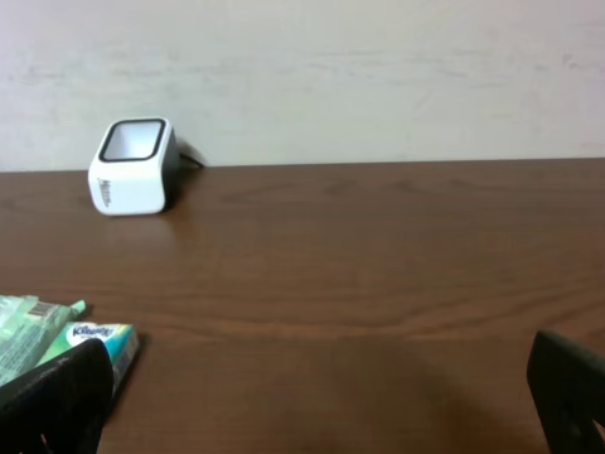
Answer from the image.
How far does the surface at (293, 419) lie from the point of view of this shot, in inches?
It's about 10.2 in away.

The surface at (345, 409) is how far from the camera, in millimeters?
Somewhere near 263 mm.

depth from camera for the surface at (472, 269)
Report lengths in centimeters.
Around 37.6 cm.

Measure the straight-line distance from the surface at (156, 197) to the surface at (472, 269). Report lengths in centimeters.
The distance is about 35.6 cm.

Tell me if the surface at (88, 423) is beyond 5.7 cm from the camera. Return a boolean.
true

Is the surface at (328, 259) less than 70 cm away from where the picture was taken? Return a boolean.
true

